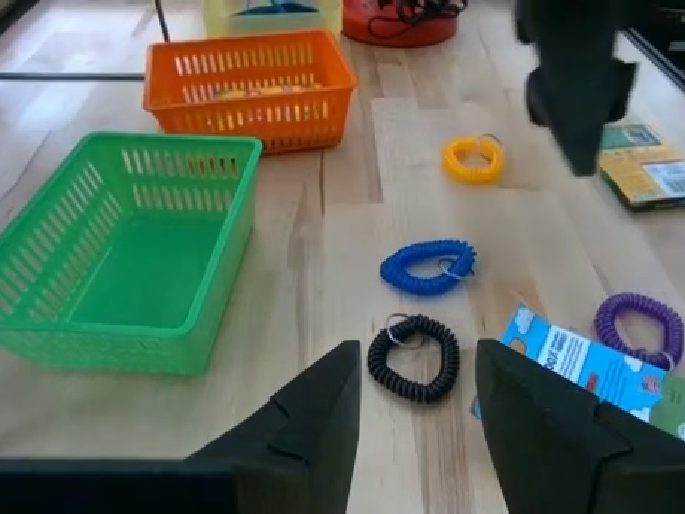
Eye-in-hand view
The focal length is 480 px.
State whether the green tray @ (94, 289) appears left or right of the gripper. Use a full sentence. The green tray @ (94, 289) lies to the gripper's left.
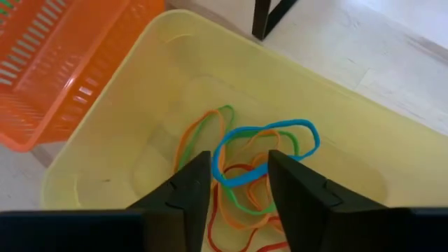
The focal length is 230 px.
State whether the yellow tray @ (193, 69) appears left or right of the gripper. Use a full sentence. The yellow tray @ (193, 69) lies to the gripper's left.
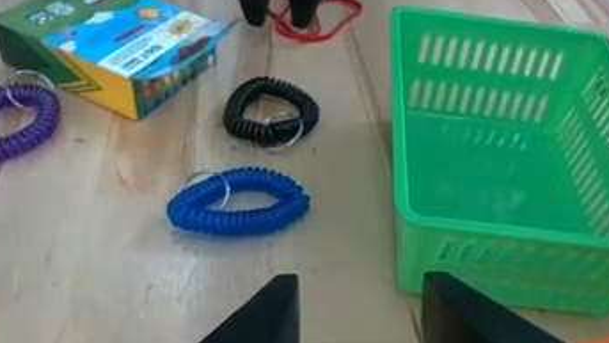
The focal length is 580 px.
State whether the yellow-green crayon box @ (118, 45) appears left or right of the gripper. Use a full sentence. The yellow-green crayon box @ (118, 45) lies to the gripper's left.
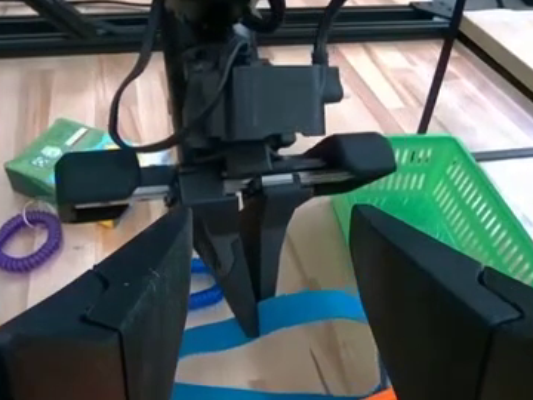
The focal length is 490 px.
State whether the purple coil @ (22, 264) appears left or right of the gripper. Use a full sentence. The purple coil @ (22, 264) lies to the gripper's left.
